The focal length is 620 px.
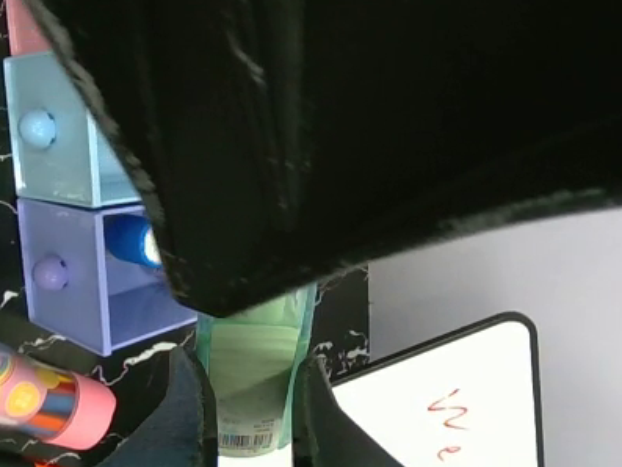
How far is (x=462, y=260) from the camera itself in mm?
589

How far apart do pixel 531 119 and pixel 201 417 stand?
68 millimetres

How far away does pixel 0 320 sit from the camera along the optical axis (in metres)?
0.33

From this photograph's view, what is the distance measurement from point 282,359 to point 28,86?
253 millimetres

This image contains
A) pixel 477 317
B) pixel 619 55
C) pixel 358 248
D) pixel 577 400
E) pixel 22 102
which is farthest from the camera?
pixel 477 317

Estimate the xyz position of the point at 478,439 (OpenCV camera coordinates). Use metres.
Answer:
(0.126, 0.155, 0.459)

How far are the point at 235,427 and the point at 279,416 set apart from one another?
0.034 ft

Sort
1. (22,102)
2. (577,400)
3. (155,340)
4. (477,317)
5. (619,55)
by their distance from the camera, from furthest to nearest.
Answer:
1. (477,317)
2. (577,400)
3. (155,340)
4. (22,102)
5. (619,55)

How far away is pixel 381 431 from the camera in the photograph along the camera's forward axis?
1.400 feet

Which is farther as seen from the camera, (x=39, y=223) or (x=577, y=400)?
(x=577, y=400)

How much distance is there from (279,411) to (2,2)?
290 millimetres

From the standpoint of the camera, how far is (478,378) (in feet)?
1.41

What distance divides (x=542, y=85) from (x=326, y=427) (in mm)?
61

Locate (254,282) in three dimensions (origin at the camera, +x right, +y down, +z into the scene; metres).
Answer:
(-0.008, 0.007, 0.090)

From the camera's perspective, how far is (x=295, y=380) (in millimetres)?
122

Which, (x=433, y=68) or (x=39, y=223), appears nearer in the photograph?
(x=433, y=68)

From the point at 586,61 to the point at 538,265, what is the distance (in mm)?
527

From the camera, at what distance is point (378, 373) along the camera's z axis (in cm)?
40.4

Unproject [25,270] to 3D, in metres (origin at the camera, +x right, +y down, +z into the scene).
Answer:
(-0.163, 0.021, 0.339)

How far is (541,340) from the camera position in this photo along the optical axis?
0.56 metres

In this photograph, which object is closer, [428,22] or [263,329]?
[428,22]

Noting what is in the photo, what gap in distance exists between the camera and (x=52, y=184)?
0.31 m

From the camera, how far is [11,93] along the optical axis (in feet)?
1.06
